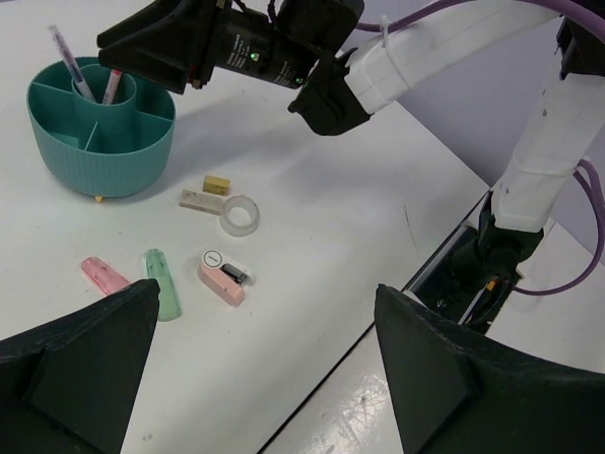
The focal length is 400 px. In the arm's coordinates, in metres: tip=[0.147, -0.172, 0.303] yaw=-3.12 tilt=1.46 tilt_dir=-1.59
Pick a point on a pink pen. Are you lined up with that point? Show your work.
Pink pen: at (108, 279)
Spot straight below the gripper: (173, 419)
Error right in the image ≈ -0.088 m
Error up in the image ≈ 0.129 m
Image right, in the arm's axes = (cos(yaw), sin(yaw)) = (cos(-3.12), sin(-3.12)) = (-1.000, -0.022)
Image up, in the arm's axes = (-sin(yaw), cos(yaw)) = (0.022, -1.000)
Move = error right × image right + error up × image up = -0.088 × (-1.000, -0.022) + 0.129 × (0.022, -1.000) = (0.091, -0.127) m
Target = tip + move = (0.147, -0.172) + (0.091, -0.127) = (0.238, -0.299) m
Length of the move = √(0.091² + (-0.127)²) = 0.156 m
Lined up (within 0.02 m)? 0.156 ≥ 0.02, so no
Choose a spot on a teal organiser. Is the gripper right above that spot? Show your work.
Teal organiser: at (110, 167)
Spot straight below the gripper: (173, 419)
Error right in the image ≈ -0.107 m
Error up in the image ≈ 0.223 m
Image right, in the arm's axes = (cos(yaw), sin(yaw)) = (cos(-3.12), sin(-3.12)) = (-1.000, -0.022)
Image up, in the arm's axes = (-sin(yaw), cos(yaw)) = (0.022, -1.000)
Move = error right × image right + error up × image up = -0.107 × (-1.000, -0.022) + 0.223 × (0.022, -1.000) = (0.112, -0.221) m
Target = tip + move = (0.147, -0.172) + (0.112, -0.221) = (0.259, -0.393) m
Length of the move = √(0.112² + (-0.221)²) = 0.248 m
Lined up (within 0.02 m)? 0.248 ≥ 0.02, so no
